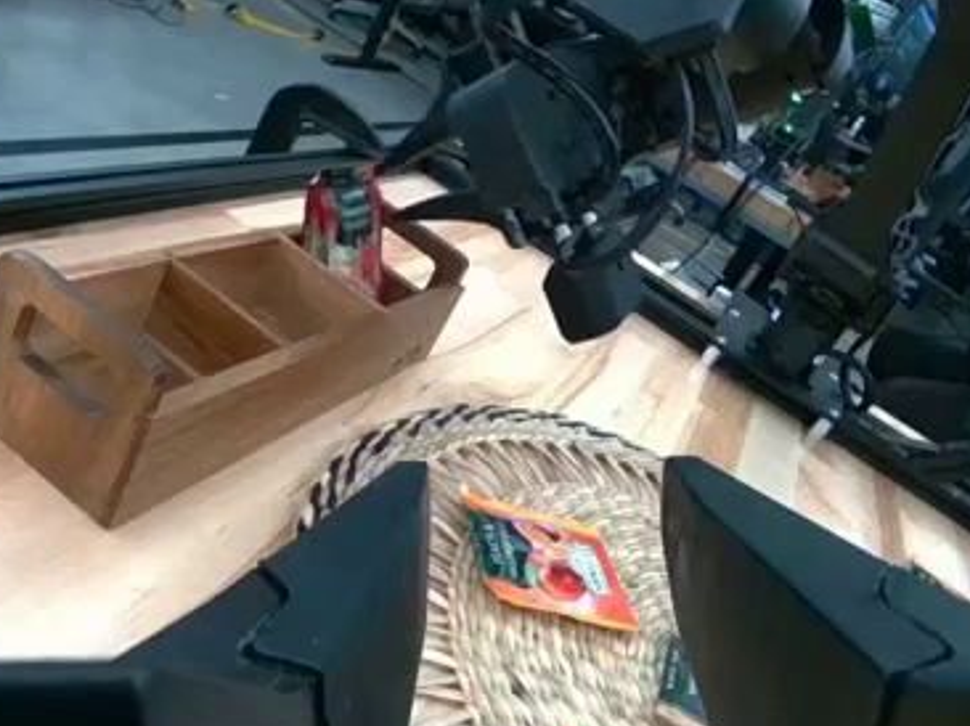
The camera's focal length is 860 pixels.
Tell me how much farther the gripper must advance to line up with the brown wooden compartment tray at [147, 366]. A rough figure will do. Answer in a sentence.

Moving straight along its axis, the tool tip reaches the level of the brown wooden compartment tray at [147, 366] after 14 centimetres.

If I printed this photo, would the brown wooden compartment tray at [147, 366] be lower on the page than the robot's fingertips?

No.

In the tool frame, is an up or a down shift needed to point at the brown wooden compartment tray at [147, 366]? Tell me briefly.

It's down in the gripper's frame.

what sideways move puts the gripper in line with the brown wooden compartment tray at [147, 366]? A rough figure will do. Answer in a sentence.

The left-right offset of the brown wooden compartment tray at [147, 366] with respect to the end effector is 11 centimetres to the left.

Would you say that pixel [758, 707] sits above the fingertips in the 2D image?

No.

